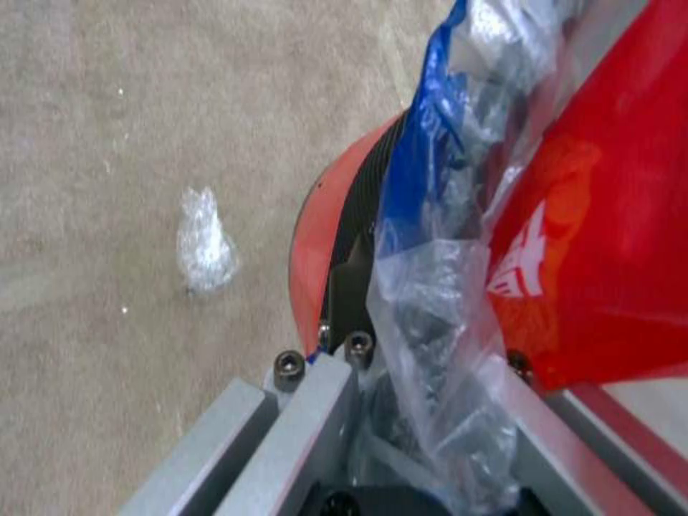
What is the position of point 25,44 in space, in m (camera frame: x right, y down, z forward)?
(-0.442, -0.222, 0.484)

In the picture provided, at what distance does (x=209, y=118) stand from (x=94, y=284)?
25.7cm

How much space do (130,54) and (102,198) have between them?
19.4cm

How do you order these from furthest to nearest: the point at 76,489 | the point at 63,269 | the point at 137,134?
the point at 137,134 → the point at 63,269 → the point at 76,489

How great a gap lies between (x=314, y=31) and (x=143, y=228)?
1.511 ft

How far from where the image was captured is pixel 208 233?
0.457 metres

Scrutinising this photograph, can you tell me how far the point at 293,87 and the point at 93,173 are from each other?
34.9cm

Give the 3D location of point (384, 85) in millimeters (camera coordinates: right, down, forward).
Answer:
(92, -287, 776)

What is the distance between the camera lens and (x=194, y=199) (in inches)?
18.42

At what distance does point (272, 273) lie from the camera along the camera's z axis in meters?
0.537

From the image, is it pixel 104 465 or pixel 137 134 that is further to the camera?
pixel 137 134

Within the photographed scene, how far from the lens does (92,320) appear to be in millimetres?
426

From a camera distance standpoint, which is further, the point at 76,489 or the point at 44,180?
the point at 44,180

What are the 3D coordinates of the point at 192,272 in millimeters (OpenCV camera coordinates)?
(-191, 14, 442)

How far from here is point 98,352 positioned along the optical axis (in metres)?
0.419

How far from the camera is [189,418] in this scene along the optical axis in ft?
1.433

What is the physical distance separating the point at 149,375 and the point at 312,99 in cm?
45.6

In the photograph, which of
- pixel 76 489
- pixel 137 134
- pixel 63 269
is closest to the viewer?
pixel 76 489

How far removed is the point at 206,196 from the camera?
47.1 centimetres

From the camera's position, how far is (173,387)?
1.444 feet

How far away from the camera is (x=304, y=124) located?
653 millimetres

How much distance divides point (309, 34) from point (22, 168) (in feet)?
1.678
